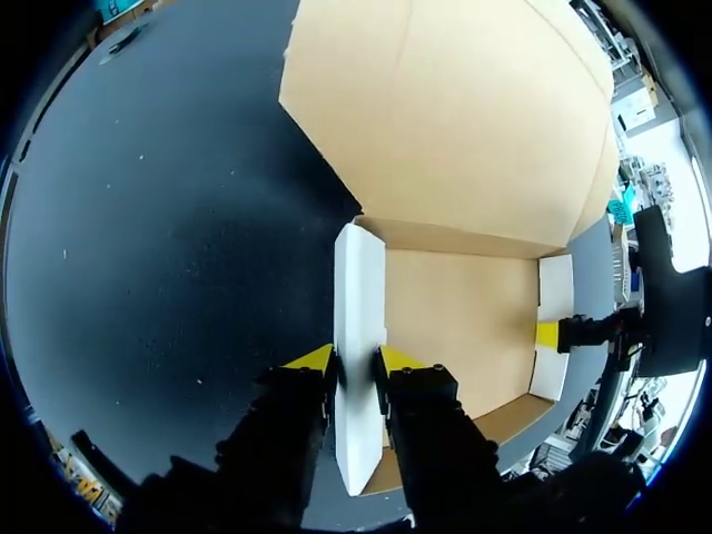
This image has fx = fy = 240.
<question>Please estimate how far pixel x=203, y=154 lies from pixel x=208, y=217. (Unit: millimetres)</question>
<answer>44</answer>
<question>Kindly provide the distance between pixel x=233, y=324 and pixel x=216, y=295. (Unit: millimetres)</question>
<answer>18</answer>
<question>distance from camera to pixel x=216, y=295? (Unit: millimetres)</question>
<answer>107</answer>
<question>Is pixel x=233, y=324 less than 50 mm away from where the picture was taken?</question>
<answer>no</answer>
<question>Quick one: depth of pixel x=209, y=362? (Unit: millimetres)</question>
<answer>101</answer>
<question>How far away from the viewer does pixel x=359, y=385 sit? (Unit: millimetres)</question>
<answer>101</answer>
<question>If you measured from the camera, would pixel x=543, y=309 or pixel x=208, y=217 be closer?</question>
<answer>pixel x=208, y=217</answer>
